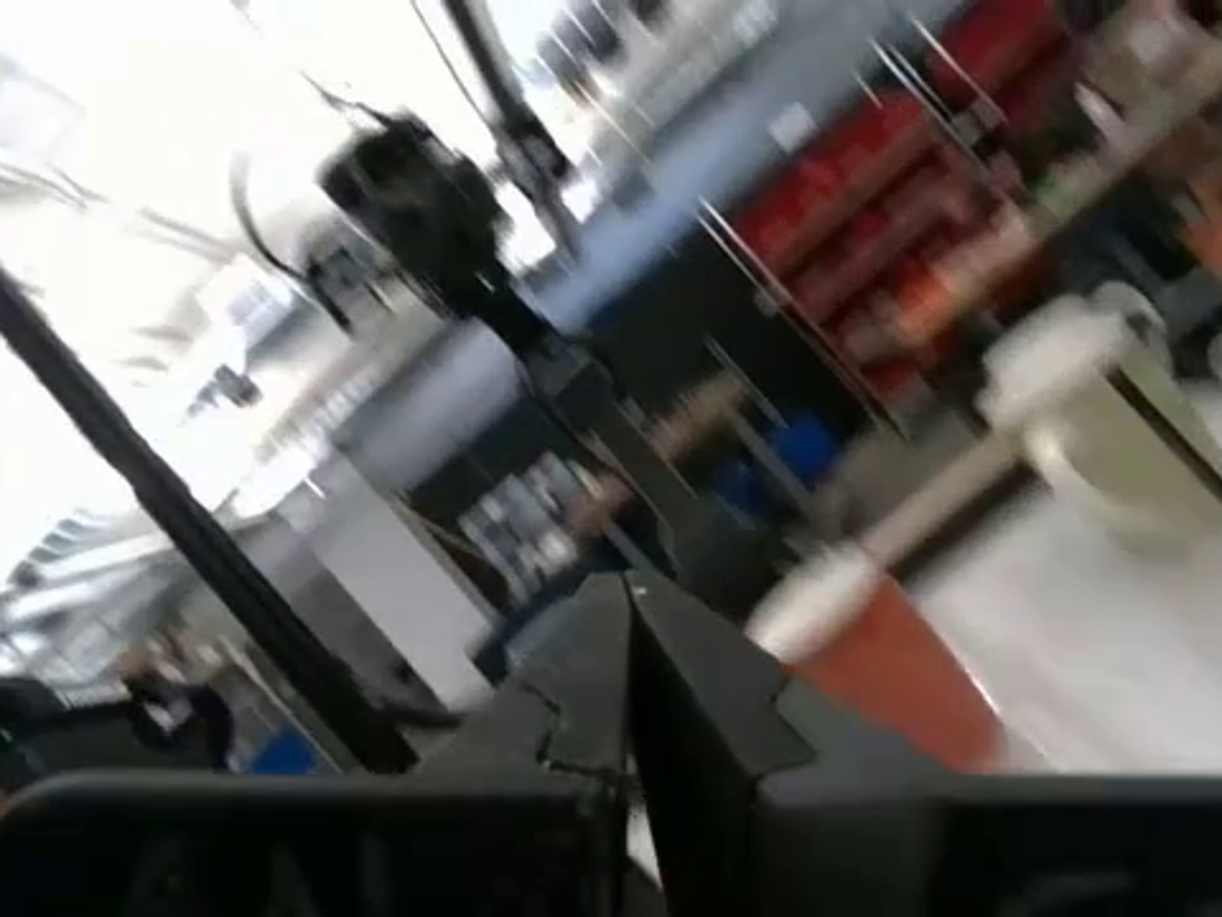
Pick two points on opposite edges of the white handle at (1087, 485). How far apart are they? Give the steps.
Actual size ~ 8.4 cm
Endpoints: (1030, 429), (1135, 533)
Size in pixels = sqrt((1135 - 1030)**2 + (533 - 429)**2) = 148 px
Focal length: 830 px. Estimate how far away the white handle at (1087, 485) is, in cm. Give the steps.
Depth = focal length * actual size / size in pixels = 830 * 8.4 / 148 = 47.1 cm
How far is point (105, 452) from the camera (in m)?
0.788
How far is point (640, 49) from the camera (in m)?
4.265
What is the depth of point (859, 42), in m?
3.992
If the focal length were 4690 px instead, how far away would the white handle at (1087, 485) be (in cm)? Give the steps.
Depth = focal length * actual size / size in pixels = 4690 * 8.4 / 148 = 266.2 cm
